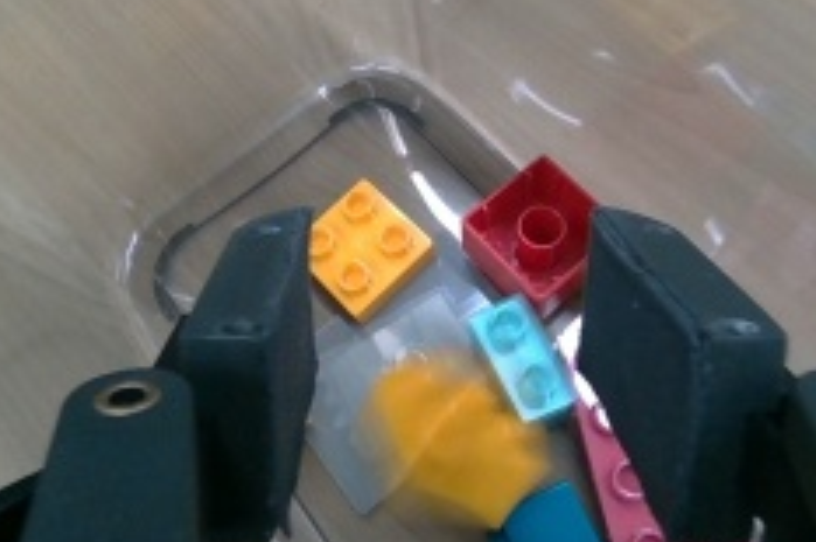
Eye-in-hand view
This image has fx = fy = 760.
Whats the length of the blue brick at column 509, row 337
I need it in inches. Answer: Roughly 1.3in.
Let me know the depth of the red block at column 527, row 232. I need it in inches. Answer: The camera is 8.2in from the red block at column 527, row 232.
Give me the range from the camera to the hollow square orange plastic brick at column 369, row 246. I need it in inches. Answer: It's about 8.9in away.
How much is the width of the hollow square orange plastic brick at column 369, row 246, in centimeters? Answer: 3.2cm, roughly.
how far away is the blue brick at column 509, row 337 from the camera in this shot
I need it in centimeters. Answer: The camera is 19.8cm from the blue brick at column 509, row 337.
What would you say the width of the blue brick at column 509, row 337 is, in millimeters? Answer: My estimate is 15mm.
